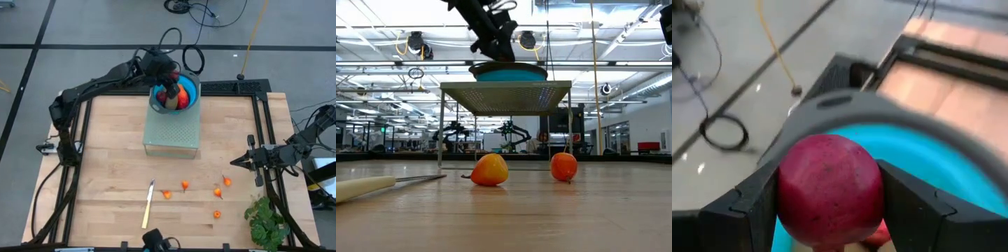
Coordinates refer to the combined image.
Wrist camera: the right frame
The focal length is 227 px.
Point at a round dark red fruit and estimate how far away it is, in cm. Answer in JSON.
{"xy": [829, 189], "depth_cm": 8.4}
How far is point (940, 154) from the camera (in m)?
0.184
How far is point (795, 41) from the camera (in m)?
2.056
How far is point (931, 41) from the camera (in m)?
0.529
